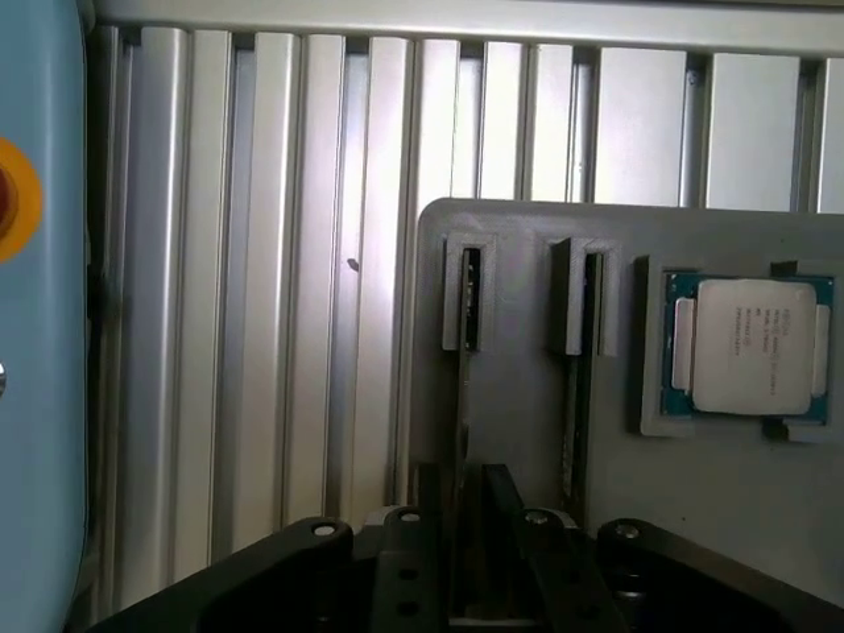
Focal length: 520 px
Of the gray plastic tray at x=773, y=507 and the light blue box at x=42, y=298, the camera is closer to the light blue box.
